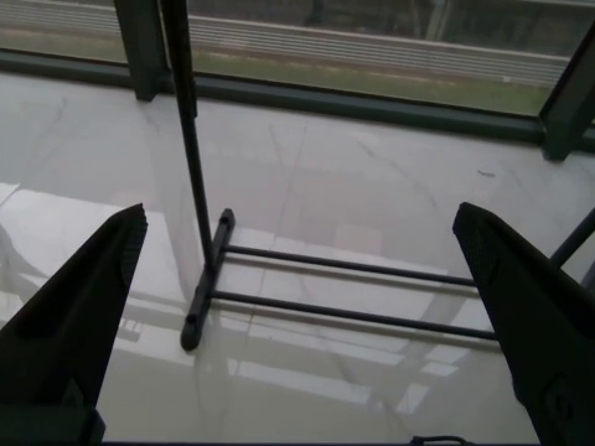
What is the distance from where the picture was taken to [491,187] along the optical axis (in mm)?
1305

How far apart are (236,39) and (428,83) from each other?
69.9cm

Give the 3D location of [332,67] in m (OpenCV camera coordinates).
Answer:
(0.125, -0.557, 1.460)

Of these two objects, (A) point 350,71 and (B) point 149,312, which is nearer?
(B) point 149,312

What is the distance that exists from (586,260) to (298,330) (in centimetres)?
78.5

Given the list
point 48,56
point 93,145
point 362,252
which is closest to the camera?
point 362,252

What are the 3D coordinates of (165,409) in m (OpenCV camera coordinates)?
(-0.257, 0.364, 0.764)

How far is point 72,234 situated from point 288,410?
2.346 feet

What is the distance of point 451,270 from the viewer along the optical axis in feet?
3.516

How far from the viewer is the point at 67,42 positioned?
151.2 cm

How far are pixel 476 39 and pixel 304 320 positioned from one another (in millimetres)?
1067

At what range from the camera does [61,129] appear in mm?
1336

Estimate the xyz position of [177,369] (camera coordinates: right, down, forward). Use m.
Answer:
(-0.249, 0.306, 0.820)

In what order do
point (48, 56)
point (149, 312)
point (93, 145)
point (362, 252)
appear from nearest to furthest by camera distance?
point (149, 312) < point (362, 252) < point (93, 145) < point (48, 56)

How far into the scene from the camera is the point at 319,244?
1093 millimetres

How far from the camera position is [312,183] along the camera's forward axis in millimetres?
1254

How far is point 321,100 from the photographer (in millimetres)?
1479

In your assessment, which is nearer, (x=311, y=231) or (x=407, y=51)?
(x=311, y=231)

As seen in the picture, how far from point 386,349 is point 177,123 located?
1.013 metres

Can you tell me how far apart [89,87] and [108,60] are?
133 millimetres

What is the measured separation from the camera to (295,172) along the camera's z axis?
4.211 ft

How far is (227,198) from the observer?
118.0 centimetres

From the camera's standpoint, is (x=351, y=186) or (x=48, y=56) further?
(x=48, y=56)
